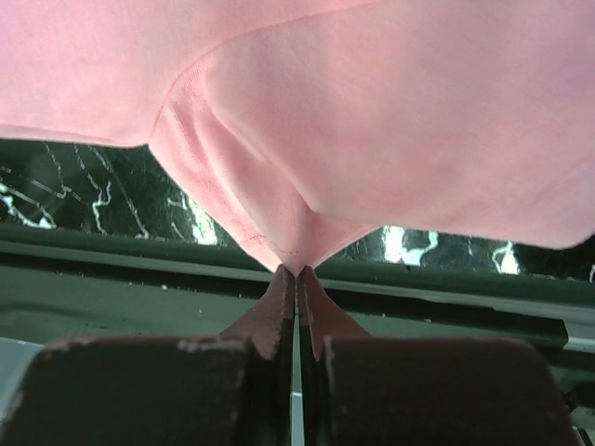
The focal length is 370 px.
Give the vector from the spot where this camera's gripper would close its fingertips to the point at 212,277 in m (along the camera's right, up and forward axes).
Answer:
(-0.051, -0.011, 0.068)

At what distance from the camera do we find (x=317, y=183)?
0.14 metres

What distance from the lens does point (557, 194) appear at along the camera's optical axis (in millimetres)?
122

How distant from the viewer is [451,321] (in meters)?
0.19

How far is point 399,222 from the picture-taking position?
142 millimetres

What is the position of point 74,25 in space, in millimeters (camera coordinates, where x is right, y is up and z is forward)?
(-74, 66, 118)

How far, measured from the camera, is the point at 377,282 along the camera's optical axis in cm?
19.1

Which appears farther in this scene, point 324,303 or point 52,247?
point 52,247

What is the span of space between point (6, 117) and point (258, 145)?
106mm

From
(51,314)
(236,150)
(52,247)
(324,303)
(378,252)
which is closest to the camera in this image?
(324,303)

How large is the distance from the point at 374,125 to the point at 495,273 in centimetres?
9.6

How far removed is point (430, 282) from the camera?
0.18 m

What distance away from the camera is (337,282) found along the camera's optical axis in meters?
0.20

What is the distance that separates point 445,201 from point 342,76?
5.8 centimetres

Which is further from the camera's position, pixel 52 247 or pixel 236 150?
pixel 52 247

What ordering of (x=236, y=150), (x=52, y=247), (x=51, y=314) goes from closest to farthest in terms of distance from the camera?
(x=236, y=150), (x=52, y=247), (x=51, y=314)

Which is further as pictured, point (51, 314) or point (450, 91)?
point (51, 314)

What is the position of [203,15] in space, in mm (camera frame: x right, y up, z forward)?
(-29, 63, 108)

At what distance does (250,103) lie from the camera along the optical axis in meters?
0.12

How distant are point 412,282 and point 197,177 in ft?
0.38

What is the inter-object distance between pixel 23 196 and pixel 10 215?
0.03 m

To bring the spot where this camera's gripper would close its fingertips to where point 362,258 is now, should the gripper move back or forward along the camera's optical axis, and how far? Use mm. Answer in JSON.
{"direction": "forward", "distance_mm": 26}

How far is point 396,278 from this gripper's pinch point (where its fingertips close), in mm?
63

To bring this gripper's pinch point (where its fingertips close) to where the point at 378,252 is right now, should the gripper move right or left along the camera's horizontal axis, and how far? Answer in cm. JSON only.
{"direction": "right", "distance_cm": 3.8}

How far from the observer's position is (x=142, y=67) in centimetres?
12.3

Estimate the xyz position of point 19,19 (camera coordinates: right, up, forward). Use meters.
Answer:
(-0.094, 0.069, 0.120)
